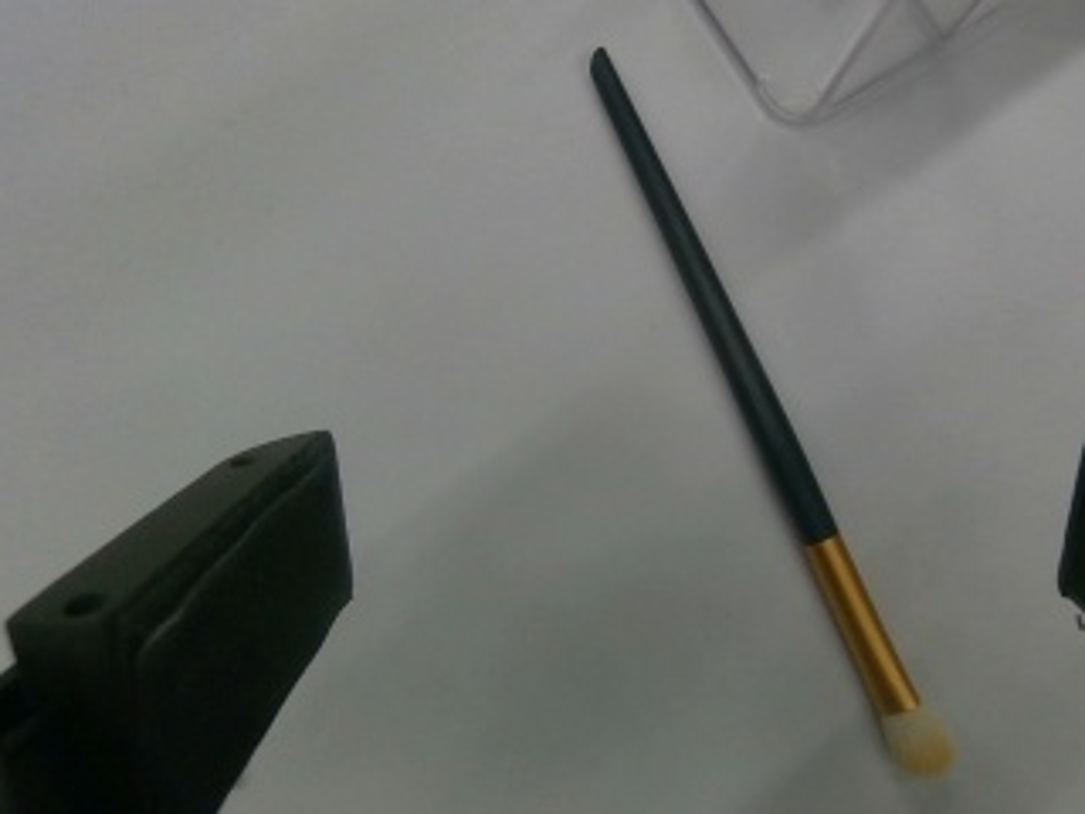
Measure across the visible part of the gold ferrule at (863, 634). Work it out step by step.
Physical size ≈ 3.5 cm
Edges: (820, 545), (900, 710)
Size in pixels = √((900 - 820)² + (710 - 545)²) = 183 px
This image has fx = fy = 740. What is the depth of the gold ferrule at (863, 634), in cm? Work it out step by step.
Depth = focal length · physical size / size in pixels = 740 · 3.5 / 183 = 14.2 cm
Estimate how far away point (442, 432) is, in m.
0.144
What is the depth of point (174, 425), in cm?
13.9
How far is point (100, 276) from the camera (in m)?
0.141
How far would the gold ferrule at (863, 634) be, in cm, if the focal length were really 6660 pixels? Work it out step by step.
Depth = focal length · physical size / size in pixels = 6660 · 3.5 / 183 = 127.4 cm
